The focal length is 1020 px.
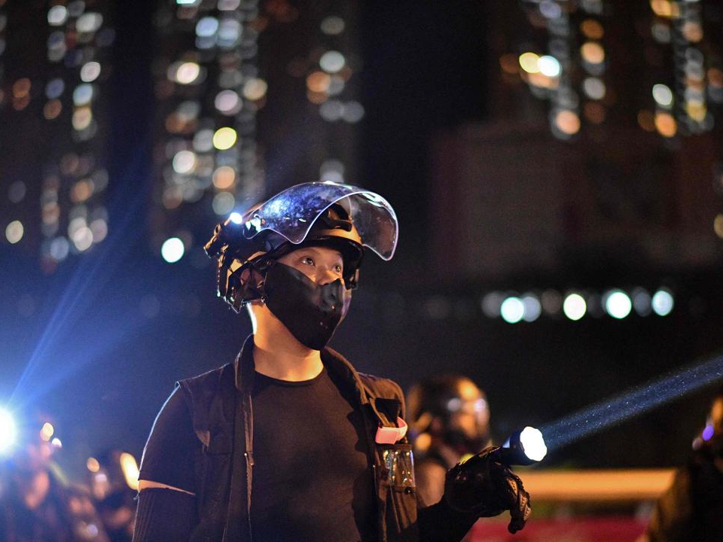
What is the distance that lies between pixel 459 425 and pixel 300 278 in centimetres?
211

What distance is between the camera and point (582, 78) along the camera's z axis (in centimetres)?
5926

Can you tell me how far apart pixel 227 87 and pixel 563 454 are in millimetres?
44807

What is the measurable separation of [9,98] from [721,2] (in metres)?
36.7

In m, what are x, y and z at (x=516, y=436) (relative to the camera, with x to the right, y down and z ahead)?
(0.41, 0.43, 2.69)

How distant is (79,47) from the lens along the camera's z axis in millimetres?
40953

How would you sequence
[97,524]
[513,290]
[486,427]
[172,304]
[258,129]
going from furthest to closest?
[258,129], [513,290], [172,304], [97,524], [486,427]

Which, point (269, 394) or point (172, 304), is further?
point (172, 304)

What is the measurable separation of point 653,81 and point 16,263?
34770 millimetres

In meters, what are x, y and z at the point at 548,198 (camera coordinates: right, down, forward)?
(7.03, -2.73, 38.40)

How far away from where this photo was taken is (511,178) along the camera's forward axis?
37980 millimetres

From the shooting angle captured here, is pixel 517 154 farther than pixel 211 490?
Yes

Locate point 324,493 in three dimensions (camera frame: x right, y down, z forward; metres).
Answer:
(-0.11, 0.63, 2.90)

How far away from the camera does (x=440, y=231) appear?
124 ft

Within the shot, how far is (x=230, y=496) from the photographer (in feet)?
9.13

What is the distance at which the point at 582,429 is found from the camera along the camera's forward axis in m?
3.50

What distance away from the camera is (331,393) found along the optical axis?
311 centimetres

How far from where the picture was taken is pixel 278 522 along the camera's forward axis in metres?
2.83

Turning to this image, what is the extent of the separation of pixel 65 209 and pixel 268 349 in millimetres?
49712

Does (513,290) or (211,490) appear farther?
(513,290)

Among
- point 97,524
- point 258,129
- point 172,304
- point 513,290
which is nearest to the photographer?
point 97,524

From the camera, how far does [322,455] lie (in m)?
2.94

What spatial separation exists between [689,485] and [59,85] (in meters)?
42.3
